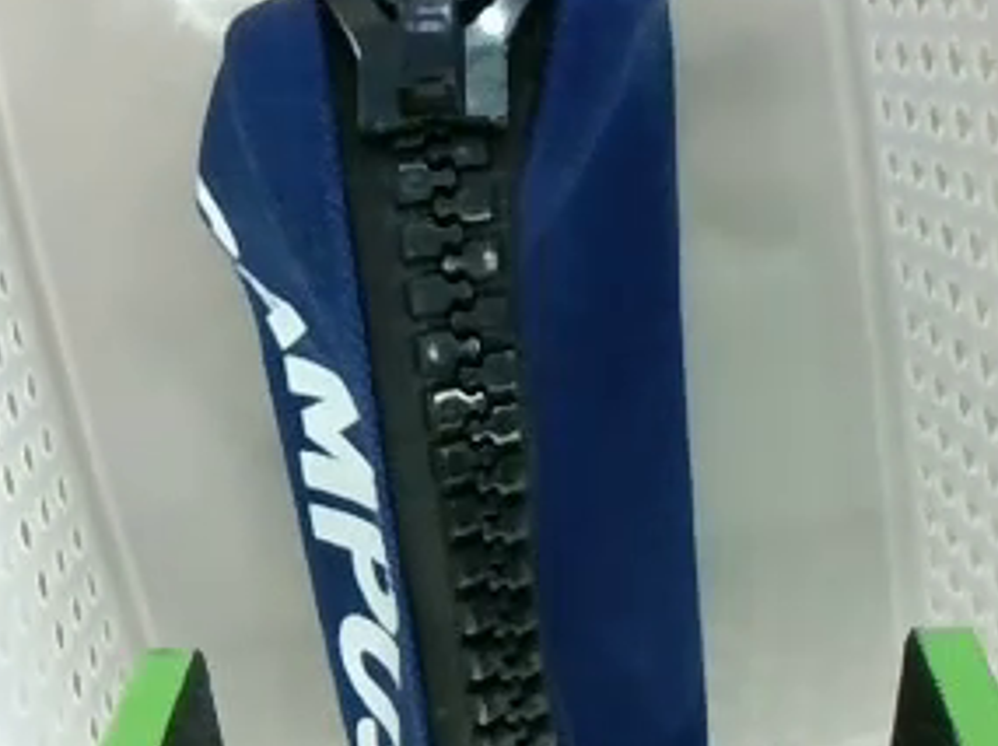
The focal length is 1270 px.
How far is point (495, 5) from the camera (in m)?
0.18
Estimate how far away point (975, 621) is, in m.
0.27
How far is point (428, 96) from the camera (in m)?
0.18
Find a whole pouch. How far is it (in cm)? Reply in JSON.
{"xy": [435, 162], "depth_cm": 17.5}
